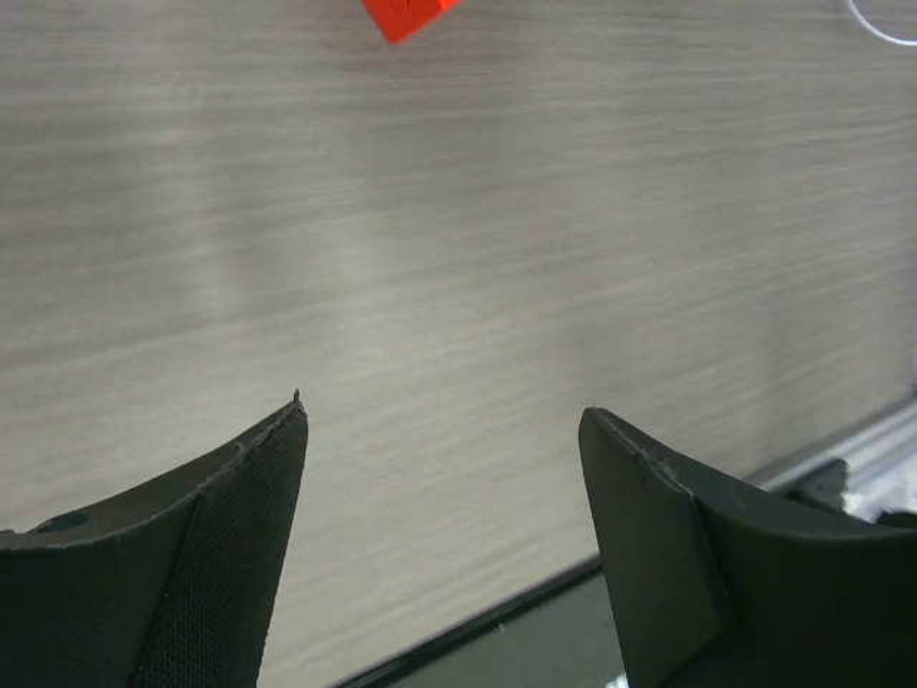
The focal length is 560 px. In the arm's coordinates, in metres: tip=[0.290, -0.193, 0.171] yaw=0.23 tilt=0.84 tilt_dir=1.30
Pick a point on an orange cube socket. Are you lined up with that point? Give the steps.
Orange cube socket: pixel (396, 20)
Spot straight below the gripper: (302, 338)
Gap right in the picture: about 0.046 m
Gap up in the picture: about 0.154 m
Picture right, in the arm's axes = (cos(yaw), sin(yaw)) = (cos(0.23), sin(0.23)) = (0.974, 0.228)
Picture up, in the arm's axes = (-sin(yaw), cos(yaw)) = (-0.228, 0.974)
Move = gap right * picture right + gap up * picture up = 0.046 * (0.974, 0.228) + 0.154 * (-0.228, 0.974) = (0.010, 0.160) m
Target = tip + move = (0.290, -0.193) + (0.010, 0.160) = (0.300, -0.033) m
Length of the move = sqrt(0.010^2 + 0.160^2) = 0.160 m
Lined up (within 0.02 m)? 0.160 >= 0.02, so no
